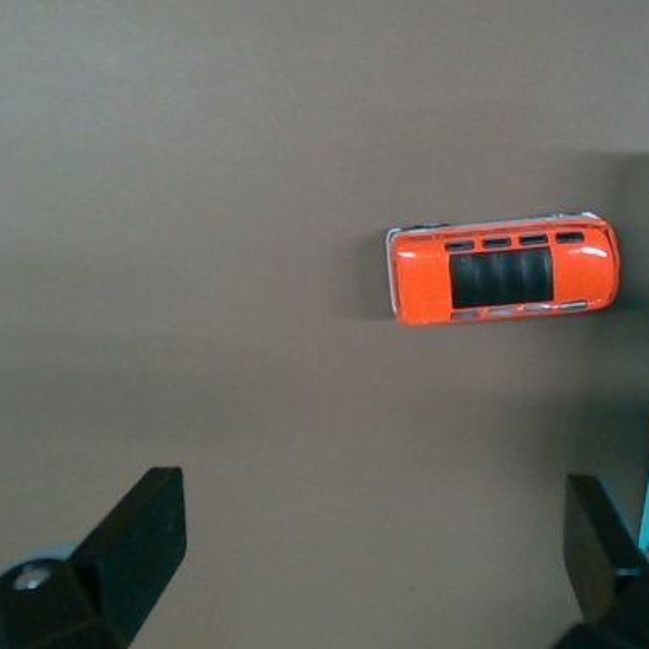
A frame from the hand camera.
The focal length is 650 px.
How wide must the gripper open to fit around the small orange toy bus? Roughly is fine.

roughly 5 cm

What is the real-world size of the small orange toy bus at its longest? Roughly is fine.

roughly 11 cm

